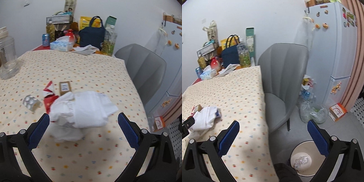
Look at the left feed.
1. In this image, which is closer: the red-and-white wrapper seen at (49, 96) or the table seen at (69, 67)?
The red-and-white wrapper is nearer the lens.
2. In this image, which is closer: the surface at (28, 72) or the surface at (90, 62)?
The surface at (28, 72) is nearer the lens.
3. In this image, which is closer: the surface at (56, 98) or the surface at (156, 94)?
The surface at (56, 98) is nearer the lens.
4. In this image, which is closer: the surface at (49, 138) or the surface at (45, 87)?
The surface at (49, 138) is nearer the lens.
